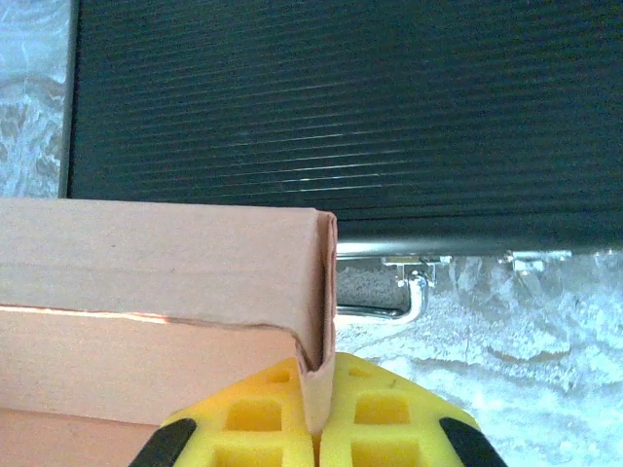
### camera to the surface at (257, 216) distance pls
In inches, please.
Seen from the camera, the surface at (257, 216) lies at a depth of 2.9in.

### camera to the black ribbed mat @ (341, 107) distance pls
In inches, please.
Seen from the camera, the black ribbed mat @ (341, 107) lies at a depth of 6.8in.

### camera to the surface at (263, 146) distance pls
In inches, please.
Seen from the camera, the surface at (263, 146) lies at a depth of 7.1in.

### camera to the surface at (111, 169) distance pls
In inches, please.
Seen from the camera, the surface at (111, 169) lies at a depth of 8.0in.

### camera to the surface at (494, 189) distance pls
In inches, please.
Seen from the camera, the surface at (494, 189) lies at a depth of 6.1in.

